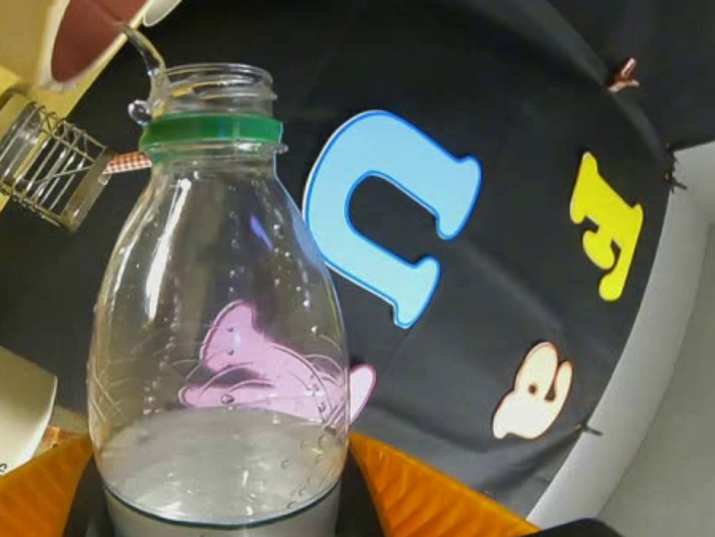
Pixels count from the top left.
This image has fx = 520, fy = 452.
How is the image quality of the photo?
The scene is lit well enough to make out the main objects, but the picture is a little soft and looks curved by a wide-angle lens.
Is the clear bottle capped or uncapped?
Uncapped
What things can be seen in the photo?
Clear bottle, colourful letter shapes, black backdrop, wire-framed jar, orange gripper fingers
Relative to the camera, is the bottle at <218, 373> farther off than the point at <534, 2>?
No
